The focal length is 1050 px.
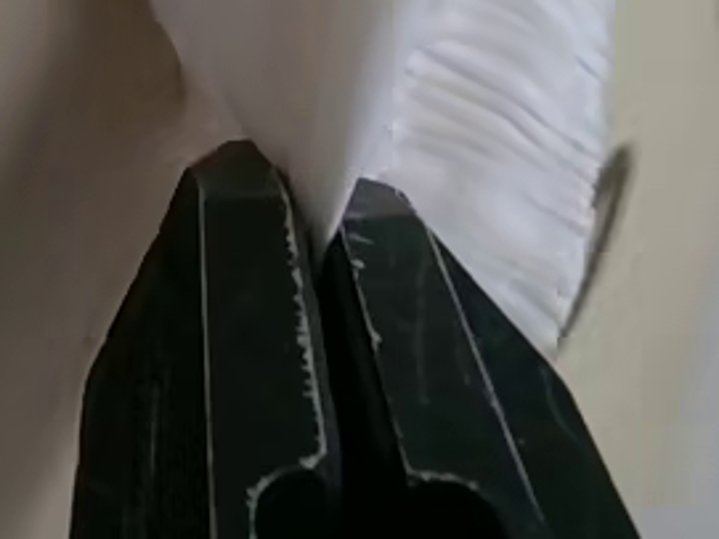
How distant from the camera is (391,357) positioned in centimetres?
6.7

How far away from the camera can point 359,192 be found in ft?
0.263

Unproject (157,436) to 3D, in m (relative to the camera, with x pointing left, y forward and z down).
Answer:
(0.012, 0.061, 0.009)

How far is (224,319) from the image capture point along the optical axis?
0.066 meters

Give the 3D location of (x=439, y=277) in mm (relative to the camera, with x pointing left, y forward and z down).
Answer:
(-5, 71, 0)

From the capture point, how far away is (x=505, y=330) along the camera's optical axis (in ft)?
0.227

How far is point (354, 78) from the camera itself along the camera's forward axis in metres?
0.080

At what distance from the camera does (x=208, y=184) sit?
7.5 cm

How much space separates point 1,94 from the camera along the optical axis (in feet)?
0.277

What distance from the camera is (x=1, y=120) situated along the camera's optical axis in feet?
0.280

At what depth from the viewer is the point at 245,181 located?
2.97 inches

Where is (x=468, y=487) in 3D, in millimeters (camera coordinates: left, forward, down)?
(-6, 62, 12)
